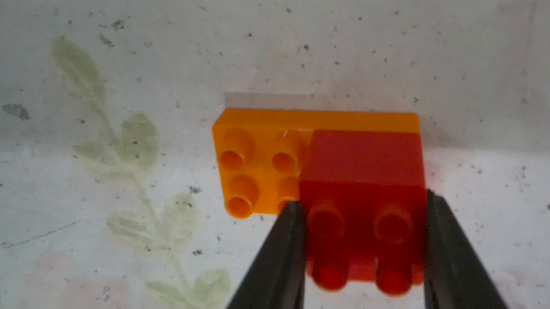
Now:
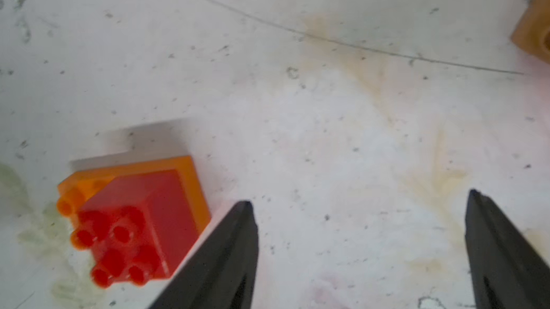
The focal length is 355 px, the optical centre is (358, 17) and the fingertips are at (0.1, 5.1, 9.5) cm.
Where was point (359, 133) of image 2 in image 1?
out of view
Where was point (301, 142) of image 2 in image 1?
out of view
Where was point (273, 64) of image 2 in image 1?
out of view
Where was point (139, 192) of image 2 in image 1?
[364, 163]
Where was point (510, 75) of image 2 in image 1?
out of view
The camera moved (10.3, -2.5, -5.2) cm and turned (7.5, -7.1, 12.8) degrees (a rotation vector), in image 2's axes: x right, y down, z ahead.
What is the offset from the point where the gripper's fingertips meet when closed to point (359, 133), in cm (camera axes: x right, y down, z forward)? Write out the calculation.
Same point in image 1: out of view, so can't triangulate
Estimated depth ≈ 14.2 cm
Right of the camera ≈ 0.0 cm
Down from the camera ≈ 4.3 cm
Offset = (right, down, depth) − fingertips = (0.0, 4.3, 14.2) − (0.1, 5.1, 9.5) = (-0.1, -0.8, 4.7) cm
Is that point where the fingertips would close? no
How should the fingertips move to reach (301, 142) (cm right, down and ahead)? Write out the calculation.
Same point in image 1: out of view, so can't triangulate
Estimated depth ≈ 14.7 cm
Right of the camera ≈ -2.4 cm
Down from the camera ≈ 4.8 cm
Offset = (right, down, depth) − fingertips = (-2.4, 4.8, 14.7) − (0.1, 5.1, 9.5) = (-2.5, -0.3, 5.2) cm
Is that point where the fingertips would close? no
